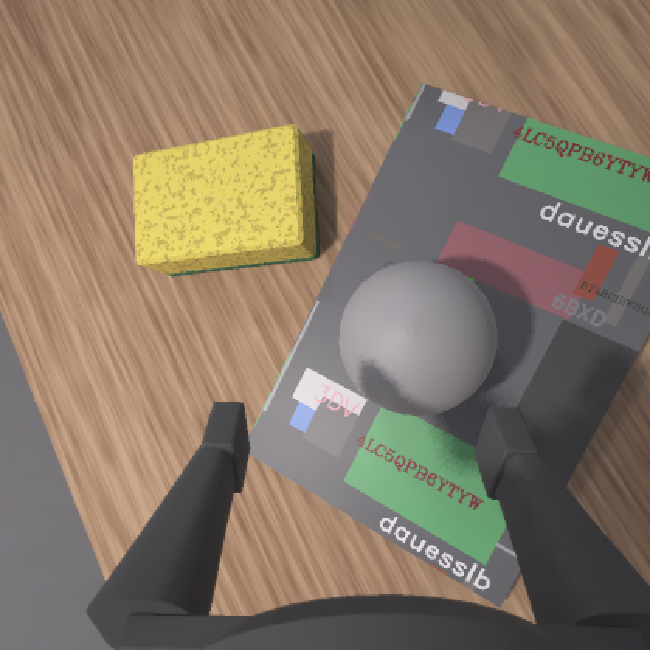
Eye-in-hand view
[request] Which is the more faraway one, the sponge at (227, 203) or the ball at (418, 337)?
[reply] The sponge.
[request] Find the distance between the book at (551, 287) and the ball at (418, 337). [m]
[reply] Approx. 0.093 m.
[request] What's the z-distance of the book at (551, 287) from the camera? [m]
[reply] Approx. 0.221 m.
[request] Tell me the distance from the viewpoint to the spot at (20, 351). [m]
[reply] Approx. 0.309 m.
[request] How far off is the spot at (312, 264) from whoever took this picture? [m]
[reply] Approx. 0.263 m.
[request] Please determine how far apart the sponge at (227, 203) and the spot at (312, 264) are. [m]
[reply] Approx. 0.056 m.
